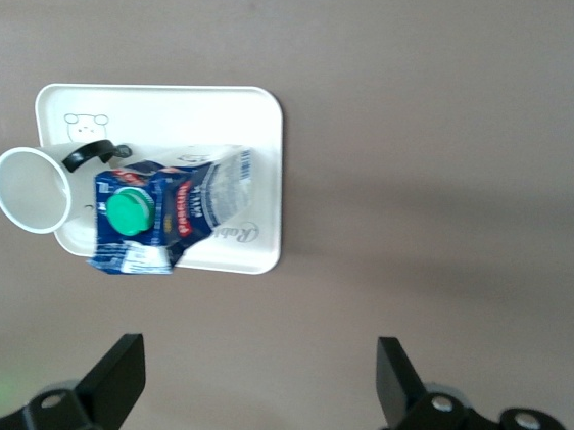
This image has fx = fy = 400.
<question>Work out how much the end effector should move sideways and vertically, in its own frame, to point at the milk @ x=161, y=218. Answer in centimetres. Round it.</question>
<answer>Move the gripper 8 cm left and 4 cm up.</answer>
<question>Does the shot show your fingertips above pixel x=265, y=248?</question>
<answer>No.</answer>
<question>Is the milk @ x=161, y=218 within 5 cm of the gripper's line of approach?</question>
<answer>No.</answer>
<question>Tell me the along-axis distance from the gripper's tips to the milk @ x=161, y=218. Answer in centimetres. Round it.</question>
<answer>12 cm from the fingertips.</answer>
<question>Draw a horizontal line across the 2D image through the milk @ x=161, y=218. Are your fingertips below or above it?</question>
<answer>The fingertips appear below the milk @ x=161, y=218 in the 2D image.</answer>
